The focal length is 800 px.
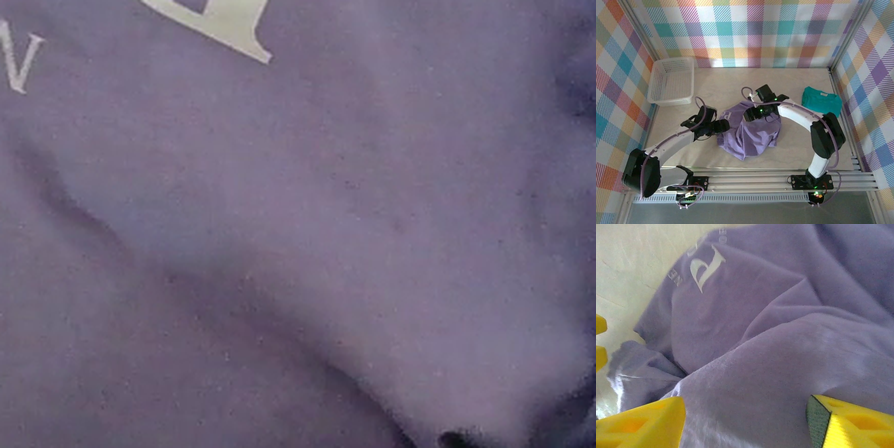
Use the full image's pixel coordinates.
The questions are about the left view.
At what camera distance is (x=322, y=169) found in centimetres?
16.0

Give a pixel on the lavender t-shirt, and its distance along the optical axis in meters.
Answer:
(359,261), 0.156 meters

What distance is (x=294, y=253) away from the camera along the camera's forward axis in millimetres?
150

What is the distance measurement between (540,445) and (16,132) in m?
0.117

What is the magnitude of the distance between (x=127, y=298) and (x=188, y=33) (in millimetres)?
50

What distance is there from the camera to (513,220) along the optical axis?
0.172 meters

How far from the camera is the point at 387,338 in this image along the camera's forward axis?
0.152 meters

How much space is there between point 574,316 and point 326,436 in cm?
5.7

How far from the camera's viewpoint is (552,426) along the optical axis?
0.161m

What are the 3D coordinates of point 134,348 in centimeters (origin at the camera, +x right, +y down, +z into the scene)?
(-3.0, 2.3, 14.4)

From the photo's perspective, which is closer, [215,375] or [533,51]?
[215,375]

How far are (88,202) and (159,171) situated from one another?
0.046 feet

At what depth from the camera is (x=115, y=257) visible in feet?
0.475

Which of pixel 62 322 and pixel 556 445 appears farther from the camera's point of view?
pixel 556 445

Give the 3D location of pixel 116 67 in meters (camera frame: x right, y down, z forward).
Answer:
(-0.033, -0.028, 0.147)

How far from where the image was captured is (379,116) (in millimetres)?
165

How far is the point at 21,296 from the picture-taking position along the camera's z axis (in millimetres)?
137
